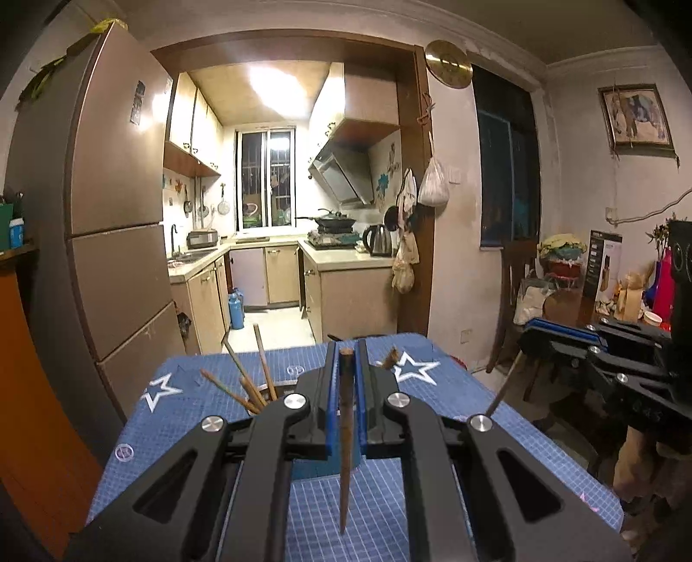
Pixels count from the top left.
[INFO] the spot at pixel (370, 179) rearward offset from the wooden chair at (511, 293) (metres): 0.55
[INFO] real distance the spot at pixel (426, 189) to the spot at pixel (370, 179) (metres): 0.97
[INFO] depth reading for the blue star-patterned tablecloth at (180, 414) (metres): 0.41
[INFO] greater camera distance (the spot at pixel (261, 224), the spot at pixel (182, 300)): spot at pixel (261, 224)
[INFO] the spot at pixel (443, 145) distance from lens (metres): 1.24
